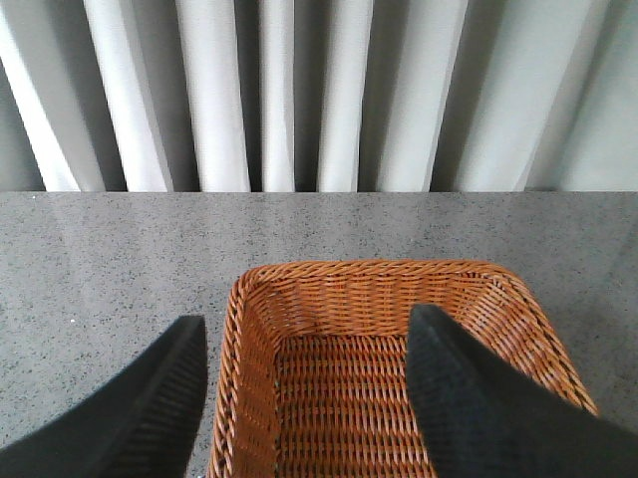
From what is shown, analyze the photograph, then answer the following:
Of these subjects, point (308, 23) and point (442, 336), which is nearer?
point (442, 336)

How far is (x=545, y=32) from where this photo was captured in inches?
19.97

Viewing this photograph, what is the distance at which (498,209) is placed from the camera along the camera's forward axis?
606 millimetres

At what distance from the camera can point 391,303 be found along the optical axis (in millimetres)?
424

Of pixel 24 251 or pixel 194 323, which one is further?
pixel 24 251

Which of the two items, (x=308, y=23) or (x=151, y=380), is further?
(x=308, y=23)

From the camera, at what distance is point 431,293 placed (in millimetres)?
423

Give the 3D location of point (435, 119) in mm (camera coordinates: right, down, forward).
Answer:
(134, -116, 569)

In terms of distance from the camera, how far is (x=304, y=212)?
58.8 centimetres

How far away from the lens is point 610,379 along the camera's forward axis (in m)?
0.420

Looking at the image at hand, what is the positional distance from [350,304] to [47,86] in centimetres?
38.4

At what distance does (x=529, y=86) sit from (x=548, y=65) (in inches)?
1.09

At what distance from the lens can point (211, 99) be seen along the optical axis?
54.1 centimetres

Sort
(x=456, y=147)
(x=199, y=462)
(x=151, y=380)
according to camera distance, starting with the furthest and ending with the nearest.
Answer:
(x=456, y=147), (x=199, y=462), (x=151, y=380)

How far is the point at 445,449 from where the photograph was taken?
9.1 cm

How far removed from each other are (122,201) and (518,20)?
0.486 metres

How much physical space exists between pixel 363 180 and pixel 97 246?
332 millimetres

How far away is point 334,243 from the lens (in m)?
0.546

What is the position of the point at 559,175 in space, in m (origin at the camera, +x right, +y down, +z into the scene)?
(0.322, -0.058, 0.664)

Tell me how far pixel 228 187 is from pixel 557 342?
405mm

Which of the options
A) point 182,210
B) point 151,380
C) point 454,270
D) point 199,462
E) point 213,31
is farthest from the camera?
point 182,210

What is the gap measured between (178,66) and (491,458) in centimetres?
55.8

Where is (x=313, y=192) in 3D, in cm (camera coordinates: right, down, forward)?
(-0.8, -3.4, 62.2)
